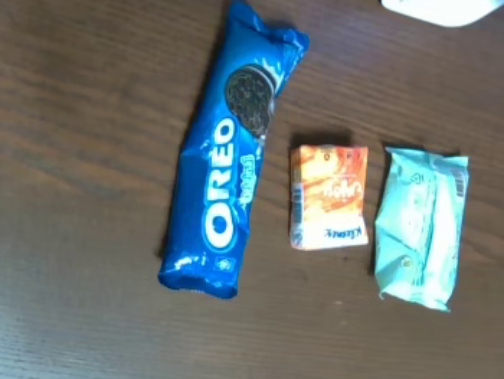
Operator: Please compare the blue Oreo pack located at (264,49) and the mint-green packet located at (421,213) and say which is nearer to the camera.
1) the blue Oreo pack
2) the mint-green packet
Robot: 1
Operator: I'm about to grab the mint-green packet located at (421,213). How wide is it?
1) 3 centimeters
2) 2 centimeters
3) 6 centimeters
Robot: 3
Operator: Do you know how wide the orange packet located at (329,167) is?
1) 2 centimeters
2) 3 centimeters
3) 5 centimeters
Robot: 3
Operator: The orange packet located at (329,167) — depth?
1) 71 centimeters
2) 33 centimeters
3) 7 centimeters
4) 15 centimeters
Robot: 2
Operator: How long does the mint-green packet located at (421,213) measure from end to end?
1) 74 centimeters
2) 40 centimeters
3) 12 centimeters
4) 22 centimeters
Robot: 3
